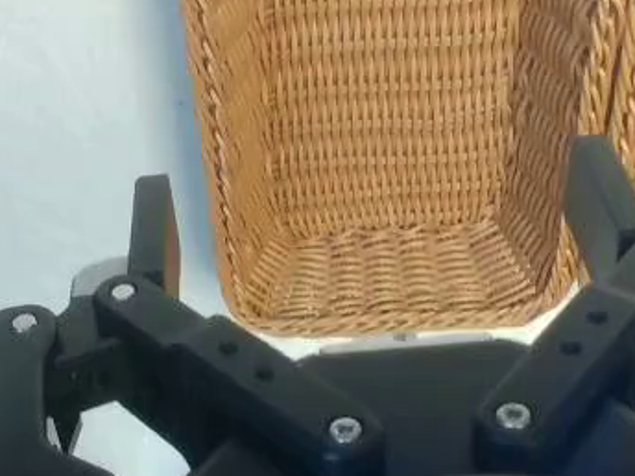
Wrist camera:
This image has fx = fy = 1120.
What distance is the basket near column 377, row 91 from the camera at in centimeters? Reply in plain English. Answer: 61.5 cm or so.
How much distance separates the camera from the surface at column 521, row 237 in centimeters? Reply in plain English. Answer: 65.4 cm from the camera.
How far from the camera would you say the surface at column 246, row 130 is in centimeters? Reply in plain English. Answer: Its depth is about 59.5 cm.
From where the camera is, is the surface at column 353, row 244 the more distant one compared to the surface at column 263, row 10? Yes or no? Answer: yes
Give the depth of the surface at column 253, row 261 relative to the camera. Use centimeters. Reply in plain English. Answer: Its depth is about 64.7 cm.
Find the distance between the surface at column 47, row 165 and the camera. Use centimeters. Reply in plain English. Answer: 64.5 cm or so.
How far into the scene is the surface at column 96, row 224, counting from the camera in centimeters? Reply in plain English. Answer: It's 67.6 cm away.
